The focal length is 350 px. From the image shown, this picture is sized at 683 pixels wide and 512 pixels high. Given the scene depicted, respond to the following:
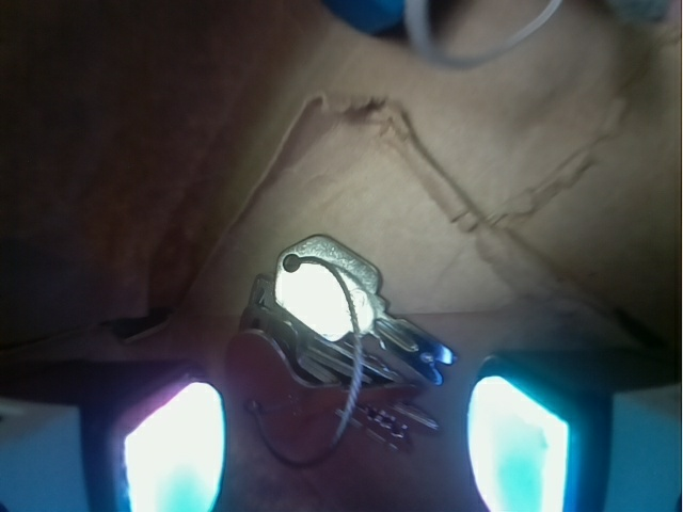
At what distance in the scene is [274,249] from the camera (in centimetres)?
10.6

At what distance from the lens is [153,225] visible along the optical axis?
0.335ft

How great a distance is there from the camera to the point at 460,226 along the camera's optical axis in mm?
85

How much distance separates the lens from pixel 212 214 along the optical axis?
11.1 centimetres

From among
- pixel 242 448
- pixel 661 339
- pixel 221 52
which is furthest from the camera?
pixel 242 448

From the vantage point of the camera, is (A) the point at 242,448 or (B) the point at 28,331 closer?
(B) the point at 28,331

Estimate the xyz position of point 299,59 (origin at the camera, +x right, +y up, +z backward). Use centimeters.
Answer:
(-0.7, 5.7, -9.8)

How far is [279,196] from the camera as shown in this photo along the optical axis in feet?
0.34

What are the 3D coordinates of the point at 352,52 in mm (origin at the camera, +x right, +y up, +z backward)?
(8, 57, -94)

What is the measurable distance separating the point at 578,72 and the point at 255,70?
0.268 ft

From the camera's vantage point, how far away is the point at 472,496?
0.284 feet

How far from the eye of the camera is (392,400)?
0.09 m

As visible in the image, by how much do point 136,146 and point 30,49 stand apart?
0.103 feet

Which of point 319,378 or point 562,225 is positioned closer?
point 562,225

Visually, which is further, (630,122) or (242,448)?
(242,448)

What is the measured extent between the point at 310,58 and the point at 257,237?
2.11 inches

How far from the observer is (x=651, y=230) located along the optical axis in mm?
69

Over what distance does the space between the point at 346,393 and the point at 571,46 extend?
0.10 meters

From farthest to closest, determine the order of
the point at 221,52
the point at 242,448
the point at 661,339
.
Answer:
the point at 242,448 → the point at 221,52 → the point at 661,339

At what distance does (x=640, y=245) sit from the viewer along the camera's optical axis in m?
0.07

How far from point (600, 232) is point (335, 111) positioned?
0.233ft

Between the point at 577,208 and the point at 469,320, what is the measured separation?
0.115ft

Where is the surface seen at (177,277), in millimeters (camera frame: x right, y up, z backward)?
(-48, -6, -115)
